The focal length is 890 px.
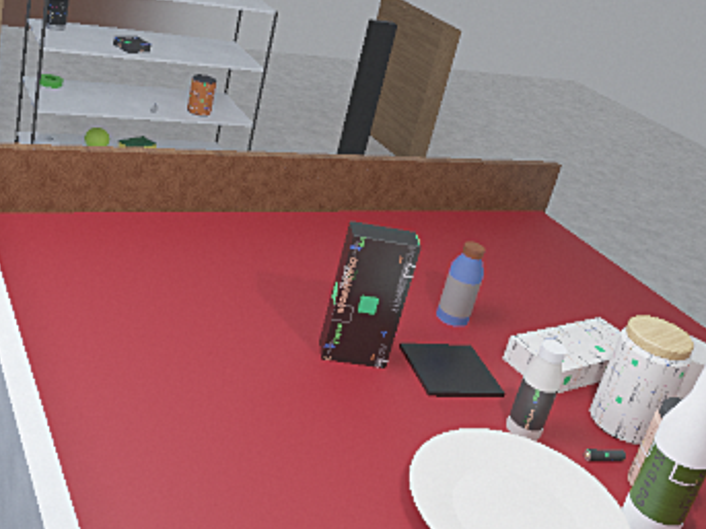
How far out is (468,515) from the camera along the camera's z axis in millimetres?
940

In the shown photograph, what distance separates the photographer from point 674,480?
92.2cm

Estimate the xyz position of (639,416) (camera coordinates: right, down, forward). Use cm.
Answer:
(35.1, 18.7, 111.2)

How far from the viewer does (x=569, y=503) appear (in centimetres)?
99.5

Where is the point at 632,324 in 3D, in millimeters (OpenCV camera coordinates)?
(345, 74, 1110)

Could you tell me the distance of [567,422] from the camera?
3.758 feet

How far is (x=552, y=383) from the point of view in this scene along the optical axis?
105.5cm

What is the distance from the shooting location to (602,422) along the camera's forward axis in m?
1.142

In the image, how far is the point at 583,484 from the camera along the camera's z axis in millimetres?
1013

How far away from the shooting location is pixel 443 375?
116.2 centimetres

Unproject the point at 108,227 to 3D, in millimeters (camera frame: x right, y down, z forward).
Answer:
(-366, -55, 1317)

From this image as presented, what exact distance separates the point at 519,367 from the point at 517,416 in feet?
0.491

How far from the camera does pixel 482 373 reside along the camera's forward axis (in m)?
1.189

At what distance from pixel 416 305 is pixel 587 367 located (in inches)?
10.26

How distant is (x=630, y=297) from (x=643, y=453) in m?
0.548
